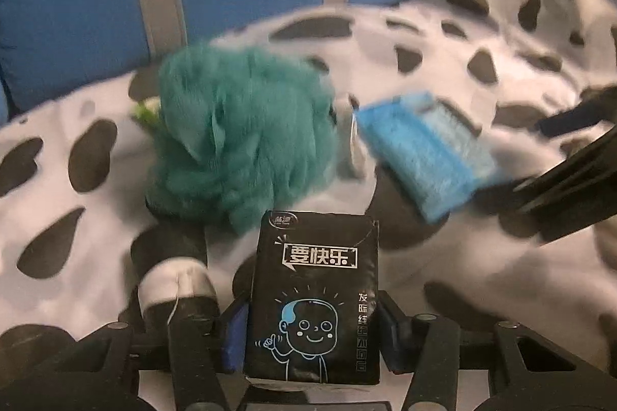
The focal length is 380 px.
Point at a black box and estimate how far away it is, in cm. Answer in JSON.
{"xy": [311, 324], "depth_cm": 12.7}
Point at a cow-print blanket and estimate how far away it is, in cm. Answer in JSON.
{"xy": [26, 226], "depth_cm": 22.0}
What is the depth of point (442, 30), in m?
0.452
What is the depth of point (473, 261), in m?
0.230
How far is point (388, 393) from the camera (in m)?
0.173
